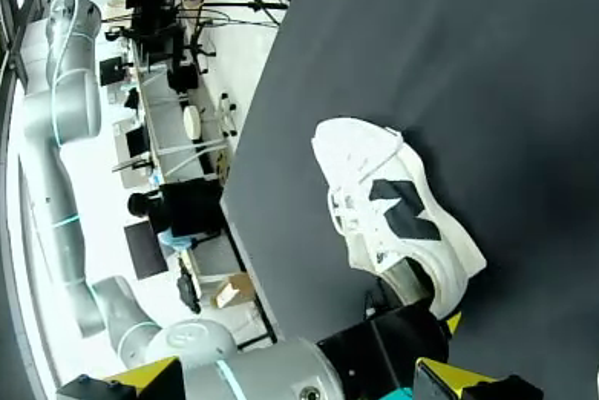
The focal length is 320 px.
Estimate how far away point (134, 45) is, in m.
3.27
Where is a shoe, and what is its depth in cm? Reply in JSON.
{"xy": [388, 218], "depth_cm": 34.0}
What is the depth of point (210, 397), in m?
0.20
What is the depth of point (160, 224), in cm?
227.7
